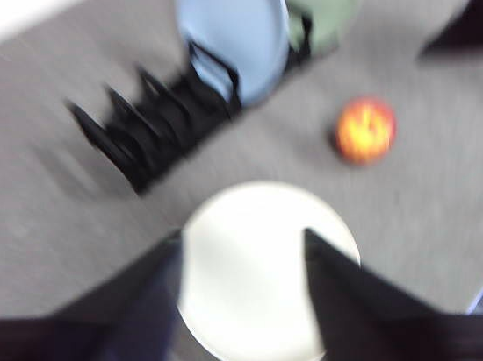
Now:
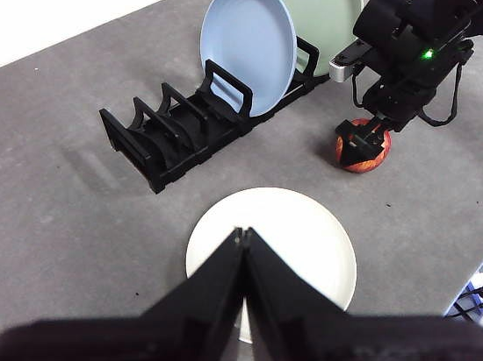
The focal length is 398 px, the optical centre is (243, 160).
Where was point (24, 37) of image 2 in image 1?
out of view
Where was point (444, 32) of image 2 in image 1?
moved
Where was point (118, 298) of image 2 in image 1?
hidden
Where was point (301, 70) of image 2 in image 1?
[297, 48]
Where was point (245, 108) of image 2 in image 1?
[234, 94]
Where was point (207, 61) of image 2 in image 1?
[189, 39]
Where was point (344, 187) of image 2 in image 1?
[348, 180]
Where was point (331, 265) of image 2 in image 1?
hidden
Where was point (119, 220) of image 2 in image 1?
[100, 229]
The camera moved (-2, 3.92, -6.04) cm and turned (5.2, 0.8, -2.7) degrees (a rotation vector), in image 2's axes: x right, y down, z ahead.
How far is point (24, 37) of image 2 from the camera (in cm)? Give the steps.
Match in image 1: out of view, so can't triangulate
Depth by eye ≈ 74.3 cm
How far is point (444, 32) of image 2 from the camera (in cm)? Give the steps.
Match in image 1: it moved, so can't triangulate
Depth by eye ≈ 40.3 cm
